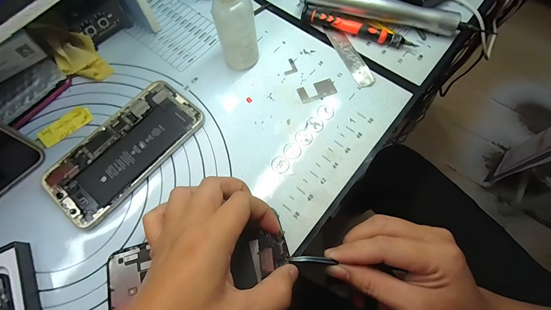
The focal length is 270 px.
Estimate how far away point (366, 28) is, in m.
0.294
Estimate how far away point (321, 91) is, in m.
0.278
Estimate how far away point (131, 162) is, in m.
0.258
